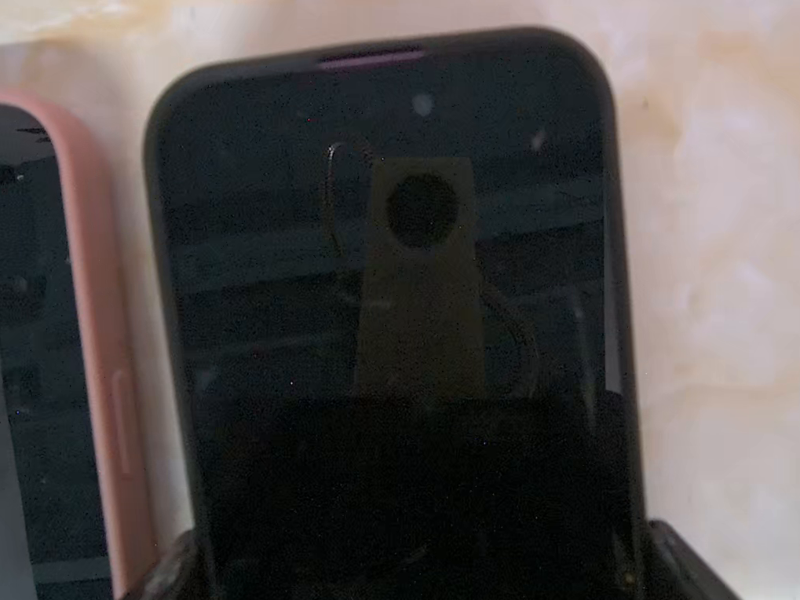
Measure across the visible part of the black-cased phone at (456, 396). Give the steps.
Actual size ≈ 7.6 cm
Edges: (183, 419), (632, 382)
Size in the image = sqrt((632 - 183)^2 + (419 - 382)^2) = 451 px
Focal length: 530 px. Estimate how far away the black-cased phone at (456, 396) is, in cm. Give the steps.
Depth = focal length * actual size / size in the image = 530 * 7.6 / 451 = 8.9 cm
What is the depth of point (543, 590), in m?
0.089
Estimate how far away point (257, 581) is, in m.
0.089
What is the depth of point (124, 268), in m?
0.101
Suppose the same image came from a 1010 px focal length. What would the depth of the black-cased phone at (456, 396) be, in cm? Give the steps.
Depth = focal length * actual size / size in the image = 1010 * 7.6 / 451 = 17.0 cm
